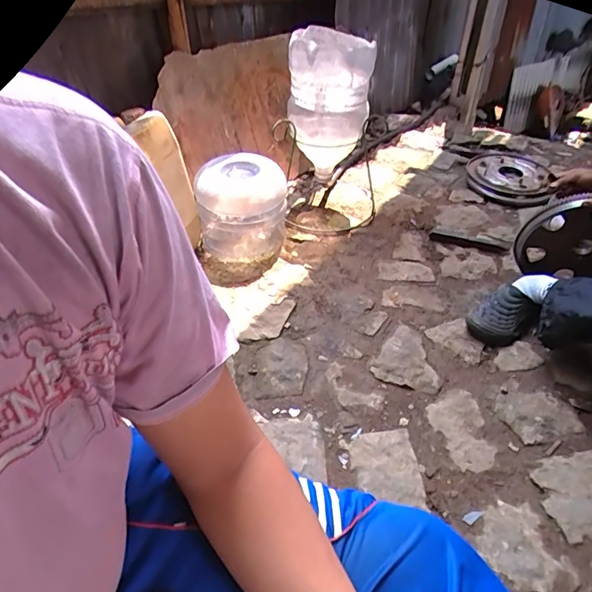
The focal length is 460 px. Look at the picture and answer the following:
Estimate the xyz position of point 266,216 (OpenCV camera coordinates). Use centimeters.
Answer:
(-9.2, -25.1, 144.7)

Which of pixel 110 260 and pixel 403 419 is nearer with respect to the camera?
pixel 110 260

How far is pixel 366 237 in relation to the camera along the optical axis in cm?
145.8

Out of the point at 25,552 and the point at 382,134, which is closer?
the point at 25,552

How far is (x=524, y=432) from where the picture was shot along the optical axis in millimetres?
953

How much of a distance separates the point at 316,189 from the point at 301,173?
0.136 meters

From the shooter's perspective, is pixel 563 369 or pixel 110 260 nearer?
pixel 110 260

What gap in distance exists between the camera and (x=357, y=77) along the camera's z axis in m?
1.211

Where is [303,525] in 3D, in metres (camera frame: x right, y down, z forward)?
(0.007, 0.210, 0.419)

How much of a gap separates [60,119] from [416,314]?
107.9 cm

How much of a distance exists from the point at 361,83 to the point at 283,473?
1081 mm

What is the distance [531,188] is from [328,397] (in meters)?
1.048

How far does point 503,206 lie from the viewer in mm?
1555

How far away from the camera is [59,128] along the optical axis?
0.245 m

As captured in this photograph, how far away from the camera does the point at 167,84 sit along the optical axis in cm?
123.4

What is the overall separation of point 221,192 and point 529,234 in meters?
0.856

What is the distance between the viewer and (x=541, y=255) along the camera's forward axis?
1.277 metres

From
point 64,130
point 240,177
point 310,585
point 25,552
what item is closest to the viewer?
point 64,130

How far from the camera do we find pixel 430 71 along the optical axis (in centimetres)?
199.4

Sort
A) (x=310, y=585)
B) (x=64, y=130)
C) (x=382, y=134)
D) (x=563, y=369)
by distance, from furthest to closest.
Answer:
(x=382, y=134) > (x=563, y=369) > (x=310, y=585) > (x=64, y=130)

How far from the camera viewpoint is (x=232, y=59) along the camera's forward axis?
1.404 m

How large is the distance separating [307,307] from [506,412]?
53.9 centimetres

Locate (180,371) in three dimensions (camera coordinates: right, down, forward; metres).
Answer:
(-0.086, 0.056, 0.341)
